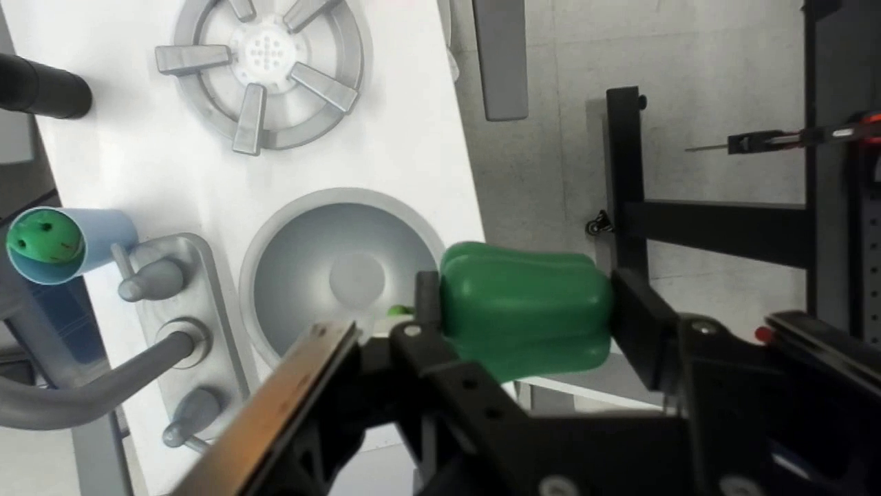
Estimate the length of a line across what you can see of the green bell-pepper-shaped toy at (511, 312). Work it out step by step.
Real size ≈ 5.0 cm
Edge pixels: (442, 309), (609, 317)
Size in the image = sqrt((609 - 442)^2 + (317 - 309)^2) = 167 px
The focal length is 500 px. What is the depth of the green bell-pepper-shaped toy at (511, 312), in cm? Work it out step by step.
Distance from the camera = focal length * real size / size in the image = 500 * 5.0 / 167 = 15.0 cm
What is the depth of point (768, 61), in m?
1.238
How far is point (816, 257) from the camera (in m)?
0.552
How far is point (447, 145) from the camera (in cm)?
37.6
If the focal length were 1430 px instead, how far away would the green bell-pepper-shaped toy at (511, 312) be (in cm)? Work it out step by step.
Distance from the camera = focal length * real size / size in the image = 1430 * 5.0 / 167 = 42.8 cm
